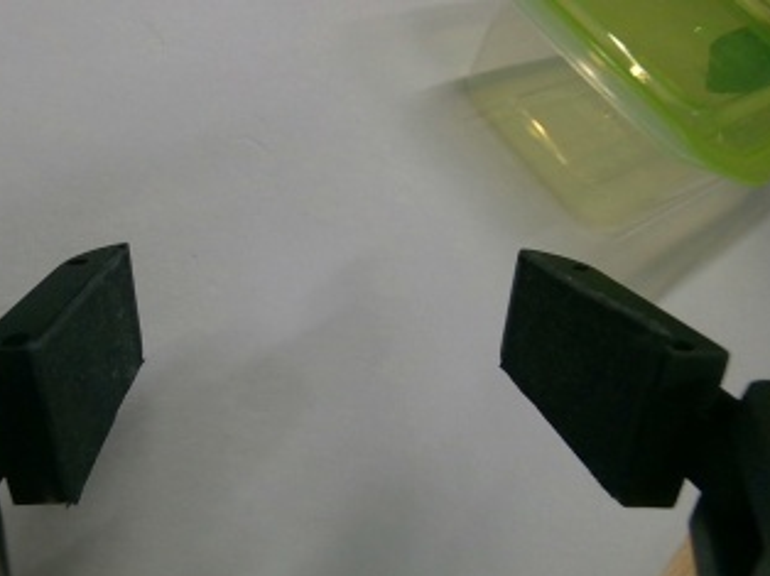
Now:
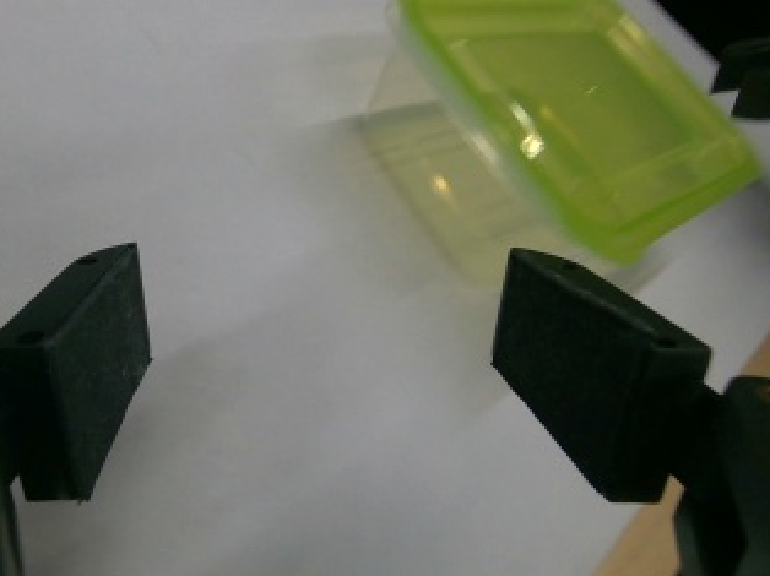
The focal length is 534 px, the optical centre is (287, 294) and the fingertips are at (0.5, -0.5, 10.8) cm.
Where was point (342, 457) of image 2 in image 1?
[379, 451]
